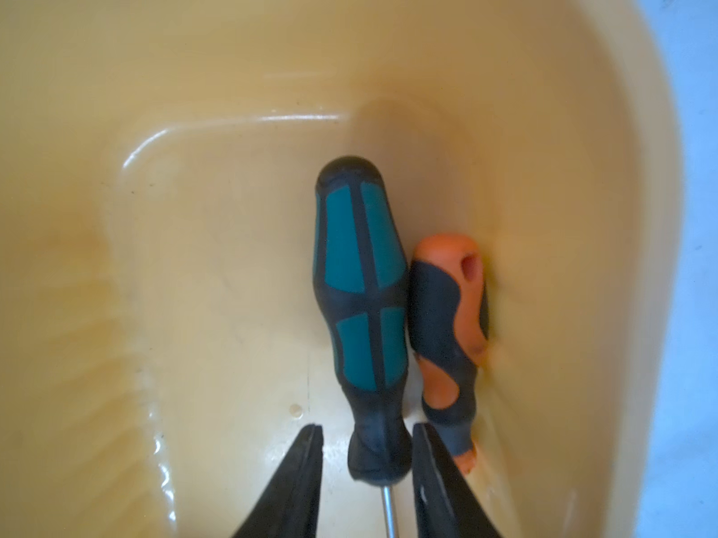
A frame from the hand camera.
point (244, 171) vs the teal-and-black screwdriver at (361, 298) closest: the teal-and-black screwdriver at (361, 298)
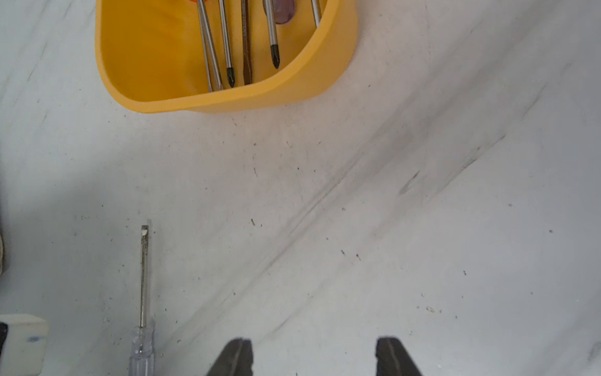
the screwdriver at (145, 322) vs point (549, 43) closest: point (549, 43)
